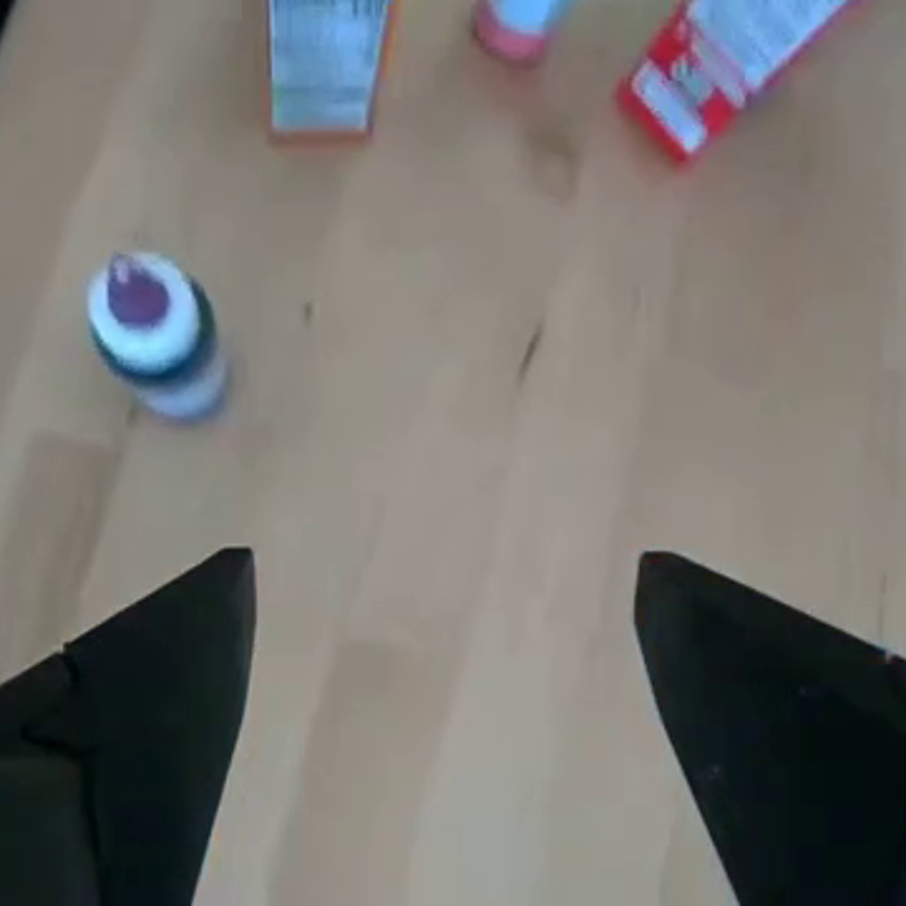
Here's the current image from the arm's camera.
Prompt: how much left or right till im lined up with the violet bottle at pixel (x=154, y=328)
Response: 6.9 centimeters to the left

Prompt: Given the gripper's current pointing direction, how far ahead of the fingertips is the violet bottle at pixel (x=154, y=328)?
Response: about 11.4 centimeters

